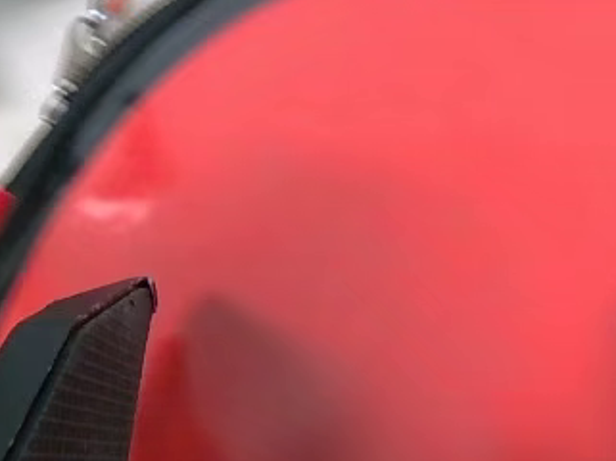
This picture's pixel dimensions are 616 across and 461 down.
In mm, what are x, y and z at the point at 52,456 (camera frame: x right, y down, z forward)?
(-23, 20, 68)

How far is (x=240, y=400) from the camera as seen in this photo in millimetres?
105

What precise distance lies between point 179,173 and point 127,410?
0.051m

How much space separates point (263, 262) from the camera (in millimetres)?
118

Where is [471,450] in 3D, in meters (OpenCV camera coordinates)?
(0.021, 0.029, 0.097)

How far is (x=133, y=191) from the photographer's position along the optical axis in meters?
0.129

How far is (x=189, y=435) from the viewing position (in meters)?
0.102

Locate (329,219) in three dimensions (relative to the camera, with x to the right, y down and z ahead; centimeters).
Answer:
(0.3, -0.2, 12.0)

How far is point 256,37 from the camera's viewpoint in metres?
0.148

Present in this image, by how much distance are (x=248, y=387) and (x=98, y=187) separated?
4.6 centimetres

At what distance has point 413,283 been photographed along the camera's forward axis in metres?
0.111

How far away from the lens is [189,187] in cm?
12.9

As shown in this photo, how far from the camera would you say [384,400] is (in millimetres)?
102

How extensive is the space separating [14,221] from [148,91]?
35 millimetres

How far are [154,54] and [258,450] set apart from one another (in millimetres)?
81

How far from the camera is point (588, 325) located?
0.104m

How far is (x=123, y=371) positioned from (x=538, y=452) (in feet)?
0.174

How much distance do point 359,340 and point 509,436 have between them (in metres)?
0.024
